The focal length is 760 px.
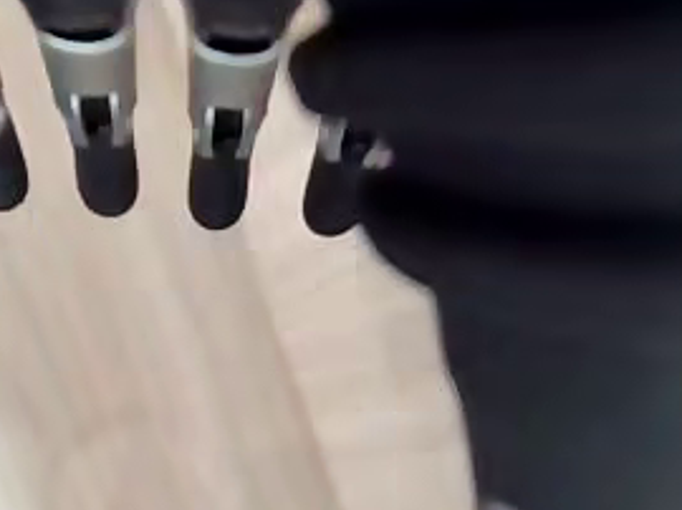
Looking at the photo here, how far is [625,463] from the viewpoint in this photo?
0.070 m

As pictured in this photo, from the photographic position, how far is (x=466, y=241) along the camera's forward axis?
0.065 metres

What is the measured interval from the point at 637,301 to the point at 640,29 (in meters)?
0.019

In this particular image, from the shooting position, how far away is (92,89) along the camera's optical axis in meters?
0.174

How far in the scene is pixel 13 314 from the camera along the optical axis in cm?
51.6

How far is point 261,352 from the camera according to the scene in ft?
2.384

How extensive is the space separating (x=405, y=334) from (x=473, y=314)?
2.081 feet

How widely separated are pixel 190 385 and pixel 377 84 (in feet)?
1.959

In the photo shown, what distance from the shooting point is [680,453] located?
67 millimetres

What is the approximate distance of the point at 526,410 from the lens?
73mm

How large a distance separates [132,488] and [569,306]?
547 mm

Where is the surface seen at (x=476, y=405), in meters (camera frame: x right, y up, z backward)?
(0.014, -0.016, -0.082)

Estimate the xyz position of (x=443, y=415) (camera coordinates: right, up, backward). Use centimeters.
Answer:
(8.9, -14.4, -69.6)

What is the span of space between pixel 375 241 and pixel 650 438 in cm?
3.1

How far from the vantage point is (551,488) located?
76 mm

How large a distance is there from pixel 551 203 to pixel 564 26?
1.3 cm

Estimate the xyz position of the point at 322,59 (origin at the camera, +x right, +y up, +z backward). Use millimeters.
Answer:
(-2, 17, -69)

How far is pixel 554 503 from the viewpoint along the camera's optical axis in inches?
3.01
